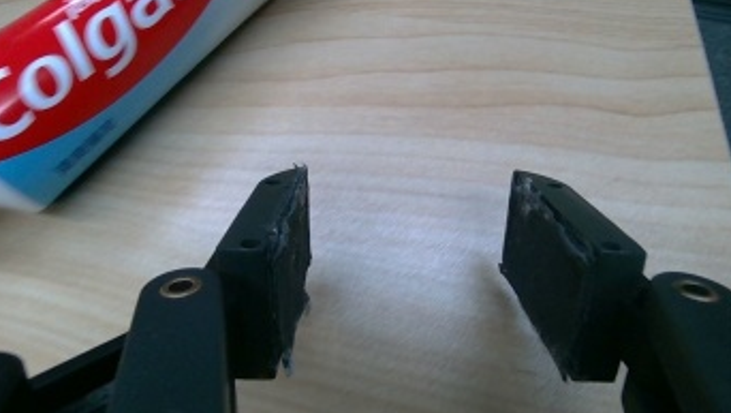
The straight-line distance between the tube near (80, 63) and the spot at pixel (501, 37) is 123 mm.
The straight-line distance between the spot at pixel (103, 300) and the spot at pixel (118, 118) is 46 mm.
The straight-line distance between the spot at pixel (249, 274) and the spot at pixel (227, 197) is 62 mm.
